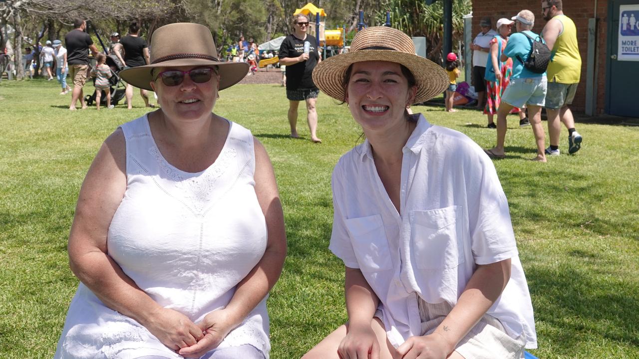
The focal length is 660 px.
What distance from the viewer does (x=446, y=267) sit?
238 cm

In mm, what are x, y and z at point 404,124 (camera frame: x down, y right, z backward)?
(-214, 328, -2562)

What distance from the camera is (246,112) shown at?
15.3 metres

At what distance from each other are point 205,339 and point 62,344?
0.55 metres

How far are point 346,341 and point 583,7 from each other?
47.0 ft

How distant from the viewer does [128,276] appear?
2561 millimetres

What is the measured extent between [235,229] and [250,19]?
5742 cm

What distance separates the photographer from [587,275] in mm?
4609

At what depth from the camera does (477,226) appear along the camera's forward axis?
2.35 meters

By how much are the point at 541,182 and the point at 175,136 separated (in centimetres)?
560

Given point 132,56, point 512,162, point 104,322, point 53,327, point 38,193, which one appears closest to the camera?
point 104,322

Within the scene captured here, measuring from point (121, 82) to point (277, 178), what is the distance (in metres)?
10.9

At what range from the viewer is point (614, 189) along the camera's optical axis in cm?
708

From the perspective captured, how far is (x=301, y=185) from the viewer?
7.41 metres

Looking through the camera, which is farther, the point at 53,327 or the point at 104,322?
the point at 53,327

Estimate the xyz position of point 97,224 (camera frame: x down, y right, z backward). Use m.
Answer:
(0.17, -0.84, -2.50)

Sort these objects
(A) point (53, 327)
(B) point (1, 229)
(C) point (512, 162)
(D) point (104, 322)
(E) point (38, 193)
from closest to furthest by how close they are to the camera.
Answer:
(D) point (104, 322), (A) point (53, 327), (B) point (1, 229), (E) point (38, 193), (C) point (512, 162)

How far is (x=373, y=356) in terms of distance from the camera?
2389 millimetres

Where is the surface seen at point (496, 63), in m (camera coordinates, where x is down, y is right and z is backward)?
(-1.98, 3.03, -11.30)

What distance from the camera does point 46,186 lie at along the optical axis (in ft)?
23.9

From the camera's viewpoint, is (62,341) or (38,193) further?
(38,193)

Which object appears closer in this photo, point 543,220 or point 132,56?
point 543,220

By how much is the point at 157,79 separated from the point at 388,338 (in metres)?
1.41
